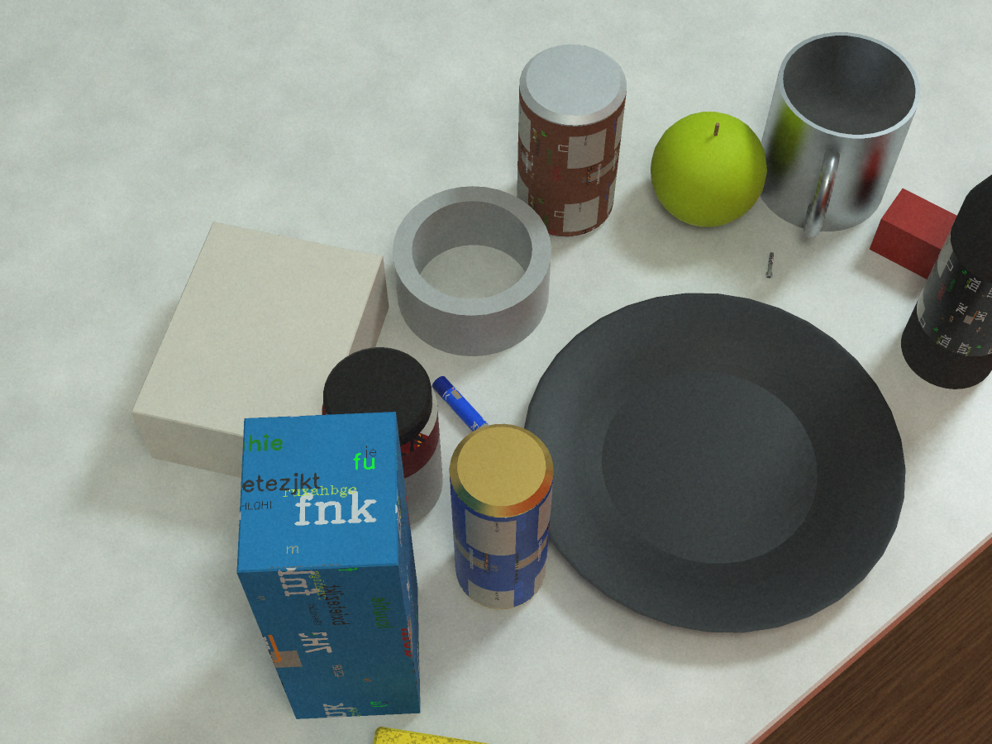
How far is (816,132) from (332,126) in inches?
13.39

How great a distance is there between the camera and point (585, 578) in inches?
31.57

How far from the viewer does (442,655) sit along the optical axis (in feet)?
2.624

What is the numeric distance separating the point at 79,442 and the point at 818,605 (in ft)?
1.493

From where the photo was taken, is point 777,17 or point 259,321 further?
point 777,17

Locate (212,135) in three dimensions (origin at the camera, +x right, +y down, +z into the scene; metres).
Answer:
(-0.201, -0.167, 0.996)

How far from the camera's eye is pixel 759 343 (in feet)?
2.928

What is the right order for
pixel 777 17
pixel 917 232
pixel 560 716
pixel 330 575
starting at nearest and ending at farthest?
pixel 330 575 → pixel 560 716 → pixel 917 232 → pixel 777 17

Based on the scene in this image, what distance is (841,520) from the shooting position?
831 millimetres

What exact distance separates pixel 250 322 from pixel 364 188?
0.169 metres

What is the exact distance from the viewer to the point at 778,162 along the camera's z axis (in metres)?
0.924

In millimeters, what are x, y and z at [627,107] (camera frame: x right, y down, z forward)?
(95, -190, 1009)

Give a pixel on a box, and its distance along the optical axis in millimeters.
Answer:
[255,341], 838 millimeters

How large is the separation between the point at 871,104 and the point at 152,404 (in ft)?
1.688

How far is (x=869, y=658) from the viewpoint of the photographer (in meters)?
1.626

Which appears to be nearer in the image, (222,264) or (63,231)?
(222,264)

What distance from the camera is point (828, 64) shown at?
3.073ft

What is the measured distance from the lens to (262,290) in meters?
0.857
